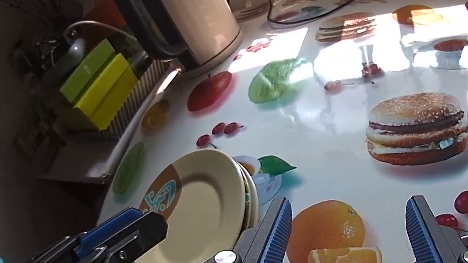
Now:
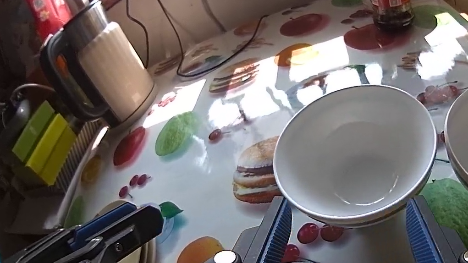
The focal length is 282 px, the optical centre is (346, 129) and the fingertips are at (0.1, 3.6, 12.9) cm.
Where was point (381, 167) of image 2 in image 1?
out of view
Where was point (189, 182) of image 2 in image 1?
[298, 135]
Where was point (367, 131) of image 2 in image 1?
out of view
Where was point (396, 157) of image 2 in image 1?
out of view
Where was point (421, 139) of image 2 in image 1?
out of view
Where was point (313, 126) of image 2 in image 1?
out of view
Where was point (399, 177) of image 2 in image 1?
out of view
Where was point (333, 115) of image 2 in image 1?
out of view
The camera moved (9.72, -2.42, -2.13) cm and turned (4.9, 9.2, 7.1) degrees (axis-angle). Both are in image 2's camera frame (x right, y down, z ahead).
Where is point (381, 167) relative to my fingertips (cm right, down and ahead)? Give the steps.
In image 1: out of view, so can't triangulate
Depth by eye ≈ 21.3 cm
Right of the camera = (x - centre x) × depth / focal length = (381 - 346) × 21.3 / 282 = 2.6 cm
Down from the camera = (y - centre y) × depth / focal length = (167 - 129) × 21.3 / 282 = 2.9 cm
Offset = (right, down, depth) - fingertips = (2.6, 2.9, 21.3) - (0.1, 3.6, 12.9) = (2.5, -0.7, 8.4) cm
Between the fingers? no
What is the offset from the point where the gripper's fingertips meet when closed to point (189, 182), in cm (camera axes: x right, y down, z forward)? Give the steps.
In image 1: (298, 135)
Lens distortion: too large to triangulate
Depth by eye ≈ 28.8 cm
Right of the camera ≈ -18.3 cm
Down from the camera ≈ 6.2 cm
Offset = (right, down, depth) - fingertips = (-18.3, 6.2, 28.8) - (0.1, 3.6, 12.9) = (-18.4, 2.6, 15.9) cm
Between the fingers? no
